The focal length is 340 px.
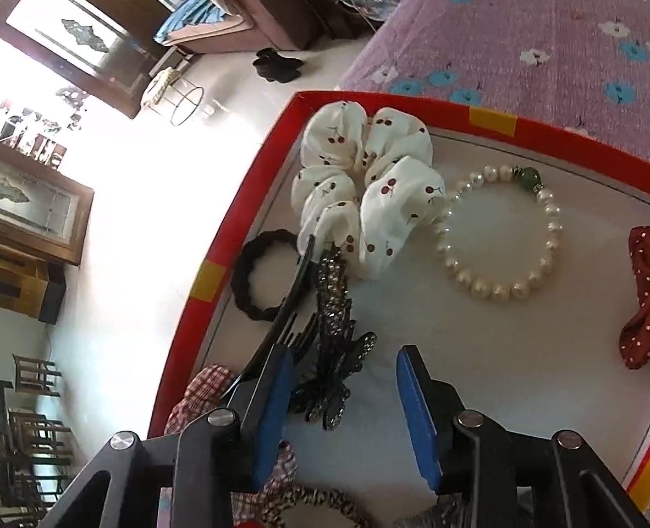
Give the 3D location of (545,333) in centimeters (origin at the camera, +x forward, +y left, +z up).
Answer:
(12.6, -9.9, -3.1)

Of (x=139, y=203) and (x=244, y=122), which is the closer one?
(x=244, y=122)

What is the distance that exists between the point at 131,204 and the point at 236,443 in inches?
97.57

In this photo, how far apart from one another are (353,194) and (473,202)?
61 millimetres

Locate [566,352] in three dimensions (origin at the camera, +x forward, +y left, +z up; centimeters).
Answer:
(11.9, -10.7, -4.0)

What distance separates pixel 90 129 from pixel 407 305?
14.049ft

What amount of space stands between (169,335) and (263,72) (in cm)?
137.9

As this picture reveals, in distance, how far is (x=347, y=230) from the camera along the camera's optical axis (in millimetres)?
150

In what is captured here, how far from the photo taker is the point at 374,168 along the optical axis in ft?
0.52

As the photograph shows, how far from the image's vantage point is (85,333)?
2.05 meters

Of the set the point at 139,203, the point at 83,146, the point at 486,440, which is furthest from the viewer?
the point at 83,146

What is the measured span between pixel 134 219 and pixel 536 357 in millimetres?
2336

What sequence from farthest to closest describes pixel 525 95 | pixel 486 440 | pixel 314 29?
1. pixel 314 29
2. pixel 525 95
3. pixel 486 440

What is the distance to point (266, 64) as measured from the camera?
4.805 ft

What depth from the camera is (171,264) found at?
160.5cm

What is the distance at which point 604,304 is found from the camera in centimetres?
11.5

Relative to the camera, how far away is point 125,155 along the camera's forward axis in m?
2.45

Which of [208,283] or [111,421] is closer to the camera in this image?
[208,283]

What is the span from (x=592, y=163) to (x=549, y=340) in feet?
0.30

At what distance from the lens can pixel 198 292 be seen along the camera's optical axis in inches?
7.94

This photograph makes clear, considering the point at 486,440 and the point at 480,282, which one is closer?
the point at 486,440

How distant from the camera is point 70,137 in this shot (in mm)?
3109

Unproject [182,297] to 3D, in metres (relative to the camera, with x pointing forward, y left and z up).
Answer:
(1.491, 0.674, -0.158)
